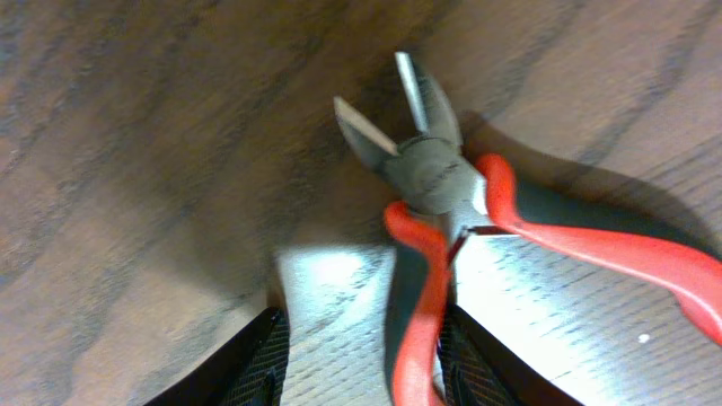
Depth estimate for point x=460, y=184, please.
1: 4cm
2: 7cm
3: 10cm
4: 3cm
2
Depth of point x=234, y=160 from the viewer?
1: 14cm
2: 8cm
2
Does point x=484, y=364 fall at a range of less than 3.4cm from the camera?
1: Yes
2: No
2
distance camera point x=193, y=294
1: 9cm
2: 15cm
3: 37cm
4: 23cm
1
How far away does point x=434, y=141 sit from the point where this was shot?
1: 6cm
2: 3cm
1
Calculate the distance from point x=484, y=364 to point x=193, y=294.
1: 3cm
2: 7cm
2
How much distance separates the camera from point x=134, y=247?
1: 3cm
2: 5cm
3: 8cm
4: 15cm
3
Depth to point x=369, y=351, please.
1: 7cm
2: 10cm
2
